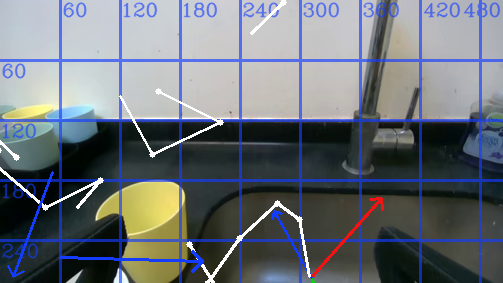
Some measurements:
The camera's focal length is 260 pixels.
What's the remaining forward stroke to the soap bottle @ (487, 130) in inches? Only counting the approach direction, the soap bottle @ (487, 130) is forward of the fingertip plane by 9.8 inches.
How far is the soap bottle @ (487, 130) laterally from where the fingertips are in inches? In the left-right direction, the soap bottle @ (487, 130) is displaced from the claw by 11.9 inches right.
